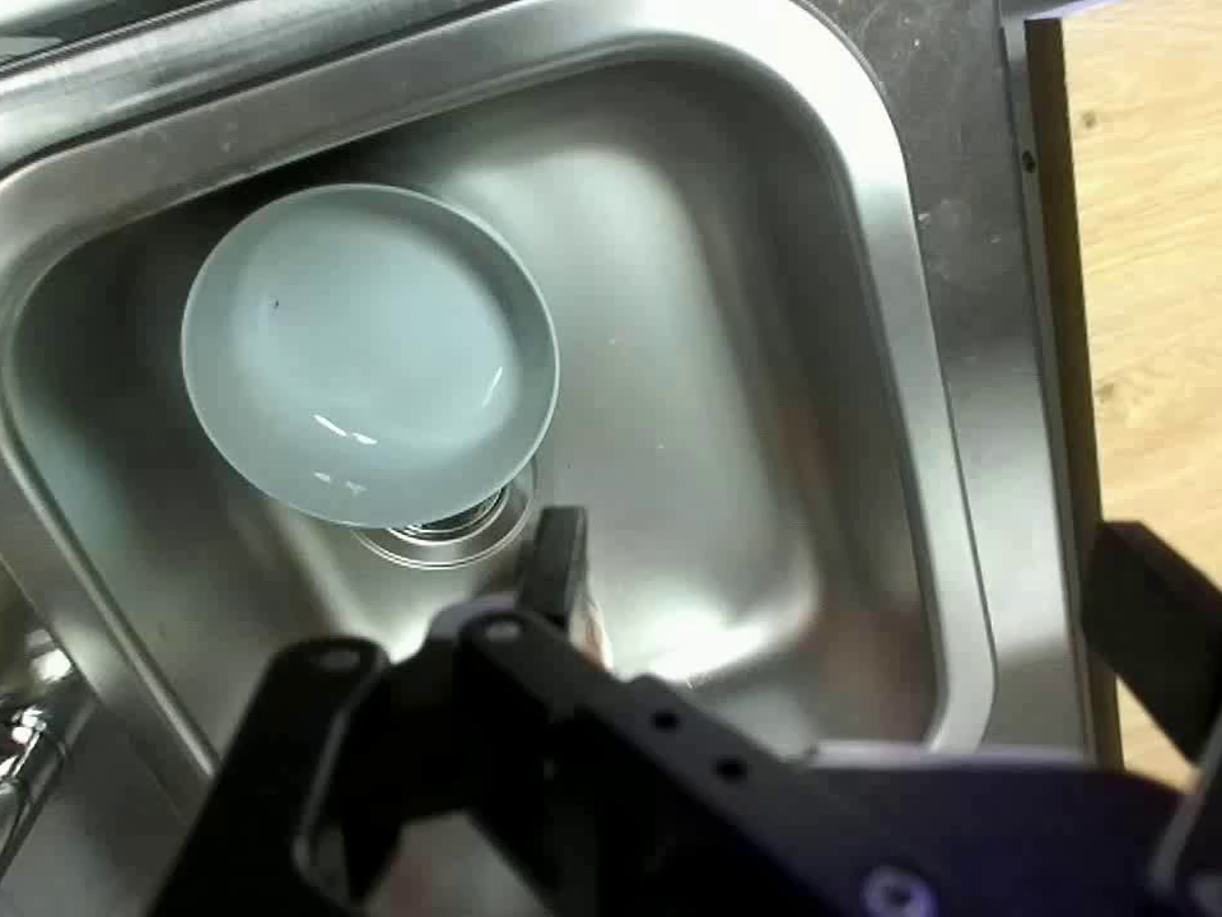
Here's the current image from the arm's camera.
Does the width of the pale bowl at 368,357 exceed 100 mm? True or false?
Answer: true
